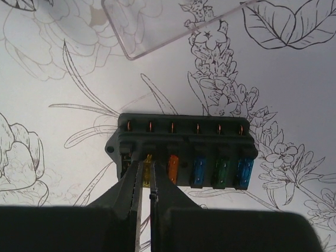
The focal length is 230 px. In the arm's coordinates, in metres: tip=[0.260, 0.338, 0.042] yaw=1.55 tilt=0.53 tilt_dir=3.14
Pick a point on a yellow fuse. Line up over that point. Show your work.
Yellow fuse: pixel (147, 165)
Where the gripper would land: (142, 146)
Offset right in the image ≈ 0.006 m
Offset up in the image ≈ 0.008 m (measured in the arm's xy plane; from this camera angle, the point appears below the landing spot)
Image right, in the arm's axes = (cos(yaw), sin(yaw)) = (cos(1.55), sin(1.55)) = (0.021, 1.000)
Image up, in the arm's axes = (-sin(yaw), cos(yaw)) = (-1.000, 0.021)
Move = offset right × image right + offset up × image up = 0.006 × (0.021, 1.000) + 0.008 × (-1.000, 0.021) = (-0.008, 0.006) m
Goal = tip + move = (0.260, 0.338) + (-0.008, 0.006) = (0.252, 0.344) m
Length of the move = √((-0.008)² + 0.006²) = 0.010 m
Already lined up (within 0.02 m)? 0.010 < 0.02, so yes
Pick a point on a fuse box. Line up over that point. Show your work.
Fuse box: pixel (185, 139)
Where the gripper would land: (142, 146)
Offset right in the image ≈ 0.030 m
Offset up in the image ≈ 0.015 m
Image right, in the arm's axes = (cos(yaw), sin(yaw)) = (cos(1.55), sin(1.55)) = (0.021, 1.000)
Image up, in the arm's axes = (-sin(yaw), cos(yaw)) = (-1.000, 0.021)
Move = offset right × image right + offset up × image up = 0.030 × (0.021, 1.000) + 0.015 × (-1.000, 0.021) = (-0.014, 0.030) m
Goal = tip + move = (0.260, 0.338) + (-0.014, 0.030) = (0.246, 0.368) m
Length of the move = √((-0.014)² + 0.030²) = 0.033 m
Already lined up (within 0.02 m)? 0.033 ≥ 0.02, so no
